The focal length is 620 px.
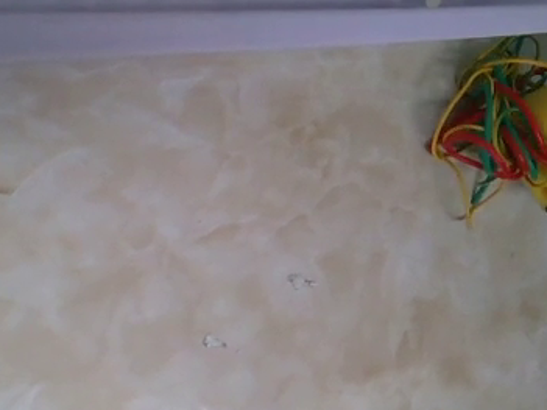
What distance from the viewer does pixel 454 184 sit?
13.66 inches

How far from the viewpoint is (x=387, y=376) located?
0.317m

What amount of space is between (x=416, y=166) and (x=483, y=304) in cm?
9.2

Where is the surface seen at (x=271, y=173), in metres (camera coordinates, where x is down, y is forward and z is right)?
(-0.014, 0.279, -0.001)

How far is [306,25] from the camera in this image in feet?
0.618

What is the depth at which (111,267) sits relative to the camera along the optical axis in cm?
23.5

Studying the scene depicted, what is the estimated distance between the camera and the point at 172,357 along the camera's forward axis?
249mm

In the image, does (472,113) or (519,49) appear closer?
(472,113)

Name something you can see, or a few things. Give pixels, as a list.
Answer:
- cables (491, 128)

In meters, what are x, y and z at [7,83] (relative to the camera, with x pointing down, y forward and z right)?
(-0.044, 0.214, -0.096)

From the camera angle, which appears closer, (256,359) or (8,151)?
(8,151)

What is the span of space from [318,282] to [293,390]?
5.1 centimetres

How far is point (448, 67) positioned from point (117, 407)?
243mm

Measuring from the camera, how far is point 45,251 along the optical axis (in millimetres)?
220

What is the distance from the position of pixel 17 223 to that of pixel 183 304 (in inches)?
2.99

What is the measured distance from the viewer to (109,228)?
235 millimetres

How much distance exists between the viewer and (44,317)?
8.62 inches

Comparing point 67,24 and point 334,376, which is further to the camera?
point 334,376
